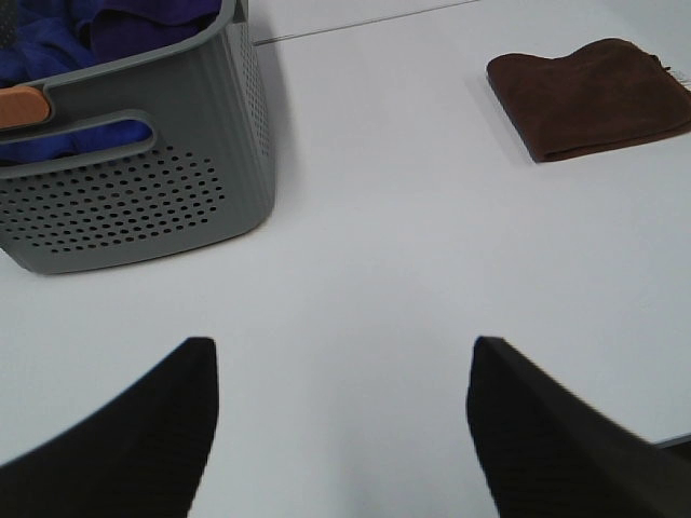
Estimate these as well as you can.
The photo places pixel (569, 178) at a depth of 48.7 centimetres.
The photo places pixel (103, 230) at a depth of 43.1 centimetres.
The photo places pixel (541, 163) at a depth of 50.3 centimetres.
The photo places pixel (278, 150) at a depth of 55.3 centimetres.
The photo places pixel (539, 118) at a depth of 53.8 centimetres.
The photo places pixel (193, 130) at a depth of 37.7 centimetres.
